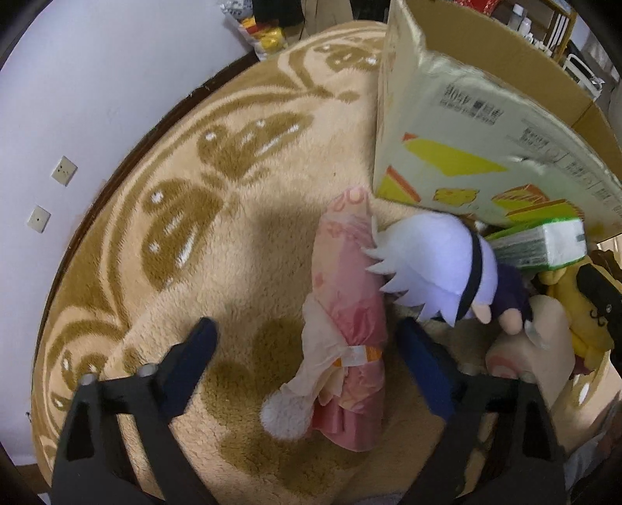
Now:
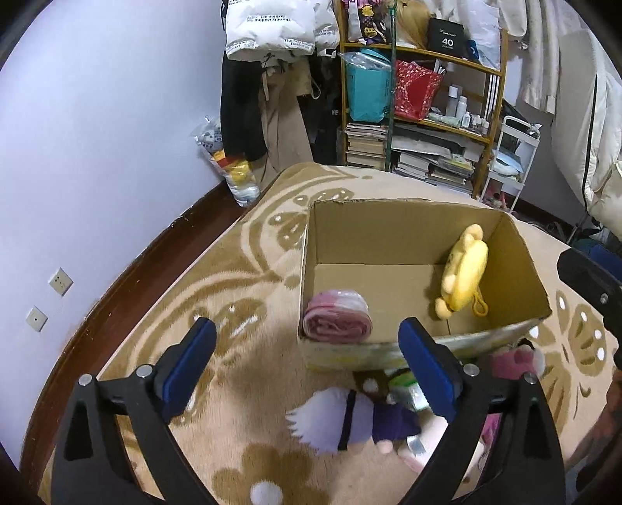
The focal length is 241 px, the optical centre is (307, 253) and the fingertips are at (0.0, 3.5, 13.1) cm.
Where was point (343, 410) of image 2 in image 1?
[467, 242]
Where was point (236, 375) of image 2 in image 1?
[260, 196]
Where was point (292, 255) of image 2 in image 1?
[347, 73]
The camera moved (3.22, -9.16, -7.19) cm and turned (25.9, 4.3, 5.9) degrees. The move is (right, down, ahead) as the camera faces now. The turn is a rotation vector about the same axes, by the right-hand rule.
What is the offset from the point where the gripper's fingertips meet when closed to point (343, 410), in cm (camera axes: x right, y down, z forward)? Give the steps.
In image 1: (467, 242)
Lens distortion: noticeable, but triangulation still works here
Without the rotation = (467, 242) rotated by (-25.9, -4.3, -5.9) degrees = (456, 338)
Shift in x = 456 - 343 = 113 px
Pixels from centre = 456 - 307 = 149 px
Depth = (focal length * move right - pixels from centre * move ahead) / shift = (241 * 3.22 - 149 * (-7.19)) / 113 = (776.02 - (-1071.31)) / 113 = 1847.33 / 113 = 16.3 cm
Right of the camera ~ 2.9 cm
Down from the camera ~ 12.7 cm
From the fingertips = (right, down, depth) - fingertips = (2.9, 12.7, 16.3) - (0.0, 3.5, 13.1) = (2.9, 9.2, 3.2) cm
Would closing now pinch that exact spot? no
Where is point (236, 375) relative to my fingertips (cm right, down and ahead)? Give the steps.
In image 1: (260, 196)
Lens distortion: too large to triangulate
Estimated depth ~ 22.4 cm
Right of the camera ~ -7.5 cm
Down from the camera ~ 12.9 cm
From the fingertips = (right, down, depth) - fingertips = (-7.5, 12.9, 22.4) - (0.0, 3.5, 13.1) = (-7.5, 9.4, 9.3) cm
Would closing now pinch that exact spot? no
